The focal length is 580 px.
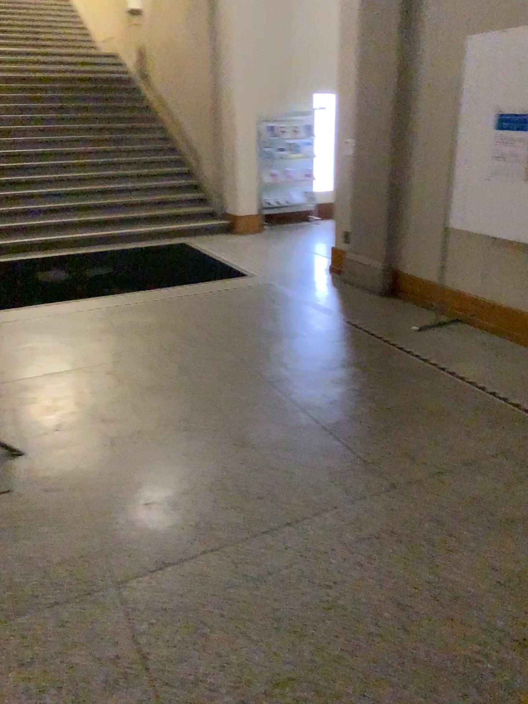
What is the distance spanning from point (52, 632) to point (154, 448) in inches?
43.3

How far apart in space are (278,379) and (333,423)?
624 mm

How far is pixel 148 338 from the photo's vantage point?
14.0 ft

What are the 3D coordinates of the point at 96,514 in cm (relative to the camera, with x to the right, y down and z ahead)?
(-68, 69, 236)

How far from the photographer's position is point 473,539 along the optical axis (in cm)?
218

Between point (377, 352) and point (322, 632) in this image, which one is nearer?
point (322, 632)

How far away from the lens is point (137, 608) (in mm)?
1905

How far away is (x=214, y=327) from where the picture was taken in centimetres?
446

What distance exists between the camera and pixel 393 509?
2.37 meters

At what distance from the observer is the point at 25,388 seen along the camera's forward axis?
351 centimetres

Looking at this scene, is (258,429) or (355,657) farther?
(258,429)

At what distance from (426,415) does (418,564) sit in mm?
1138

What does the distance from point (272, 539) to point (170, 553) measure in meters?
0.38

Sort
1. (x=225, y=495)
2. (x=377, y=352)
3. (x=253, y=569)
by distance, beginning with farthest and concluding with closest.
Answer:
(x=377, y=352), (x=225, y=495), (x=253, y=569)

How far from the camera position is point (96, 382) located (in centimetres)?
356

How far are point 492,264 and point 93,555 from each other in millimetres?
3182

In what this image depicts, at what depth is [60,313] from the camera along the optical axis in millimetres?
4867

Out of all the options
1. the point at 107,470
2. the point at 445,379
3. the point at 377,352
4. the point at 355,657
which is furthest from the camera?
the point at 377,352

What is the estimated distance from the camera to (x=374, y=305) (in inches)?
194

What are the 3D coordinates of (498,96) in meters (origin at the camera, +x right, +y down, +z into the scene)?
(1.43, -1.51, 3.55)

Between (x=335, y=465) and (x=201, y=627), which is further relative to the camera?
(x=335, y=465)

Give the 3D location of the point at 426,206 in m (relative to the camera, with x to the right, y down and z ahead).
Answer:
(1.32, -1.12, 4.71)

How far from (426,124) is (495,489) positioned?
3.13 metres
